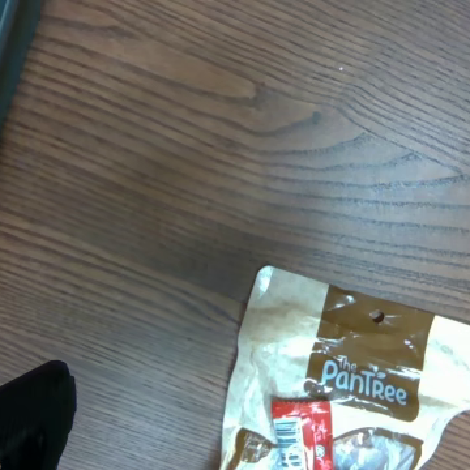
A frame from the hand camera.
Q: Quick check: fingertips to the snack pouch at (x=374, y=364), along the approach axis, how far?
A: 4.8 in
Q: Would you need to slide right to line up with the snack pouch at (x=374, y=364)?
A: Yep
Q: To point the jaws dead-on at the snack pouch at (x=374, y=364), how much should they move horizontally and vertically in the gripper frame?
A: Right by 1.9 in and down by 4.2 in
